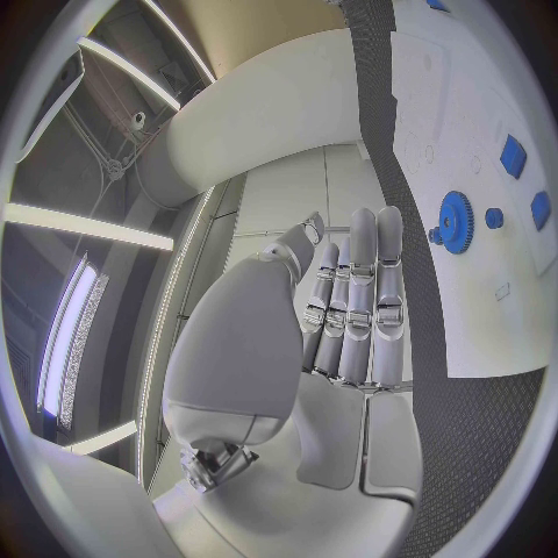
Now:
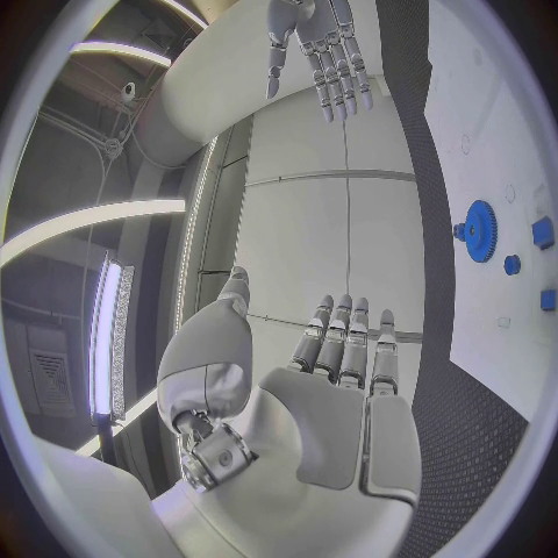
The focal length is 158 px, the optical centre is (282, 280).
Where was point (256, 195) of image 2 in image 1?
[242, 246]
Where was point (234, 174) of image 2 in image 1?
[224, 227]
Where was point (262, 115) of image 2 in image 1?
[254, 176]
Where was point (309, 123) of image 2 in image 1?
[297, 185]
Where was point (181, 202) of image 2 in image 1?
[171, 241]
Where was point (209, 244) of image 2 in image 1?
[192, 290]
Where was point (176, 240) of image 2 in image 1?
[159, 277]
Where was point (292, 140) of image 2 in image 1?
[280, 199]
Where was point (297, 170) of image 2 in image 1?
[282, 226]
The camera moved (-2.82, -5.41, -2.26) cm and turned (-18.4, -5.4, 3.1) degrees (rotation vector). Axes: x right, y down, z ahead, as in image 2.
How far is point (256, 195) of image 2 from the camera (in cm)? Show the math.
In image 1: (242, 246)
Lens distortion: too large to triangulate
Depth ≈ 123.6 cm
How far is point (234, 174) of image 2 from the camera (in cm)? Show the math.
In image 1: (224, 227)
Lens distortion: too large to triangulate
Depth ≈ 168.1 cm
